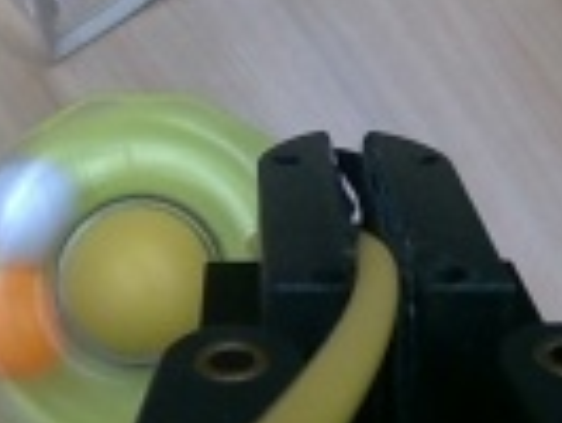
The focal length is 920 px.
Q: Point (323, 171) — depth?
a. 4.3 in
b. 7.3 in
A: a
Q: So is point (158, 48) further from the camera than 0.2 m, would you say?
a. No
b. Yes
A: b
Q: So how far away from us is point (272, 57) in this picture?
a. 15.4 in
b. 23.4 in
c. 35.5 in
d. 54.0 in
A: a
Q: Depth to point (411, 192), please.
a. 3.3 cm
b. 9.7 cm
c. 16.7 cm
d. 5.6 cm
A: b
